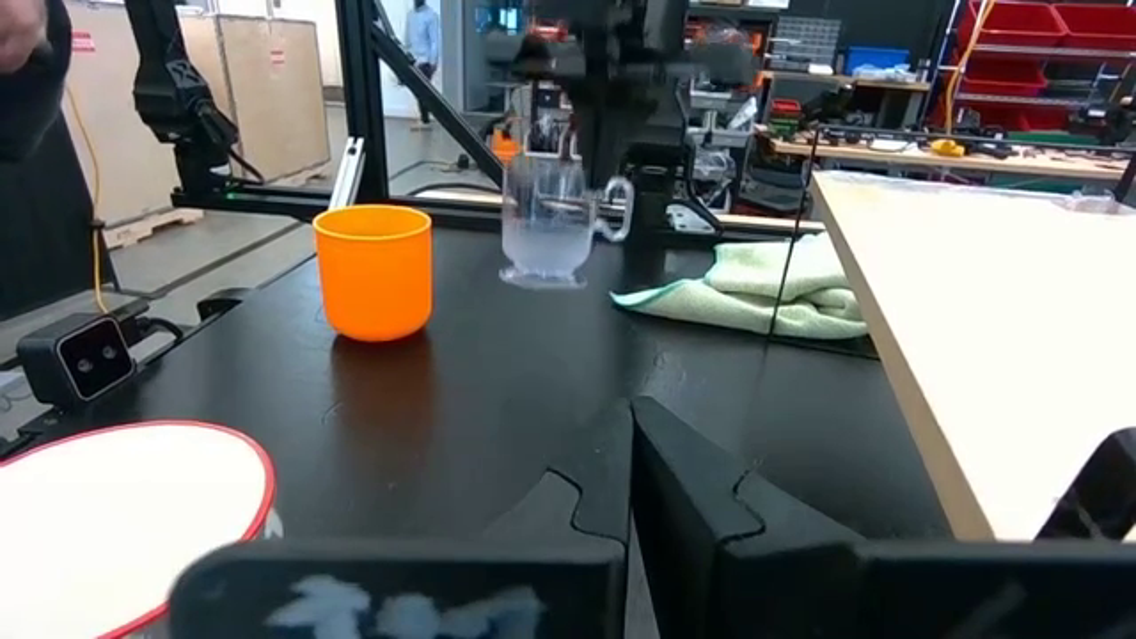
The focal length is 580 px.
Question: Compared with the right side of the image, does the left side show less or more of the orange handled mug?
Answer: more

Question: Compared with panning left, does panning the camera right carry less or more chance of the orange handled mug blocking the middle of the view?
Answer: less

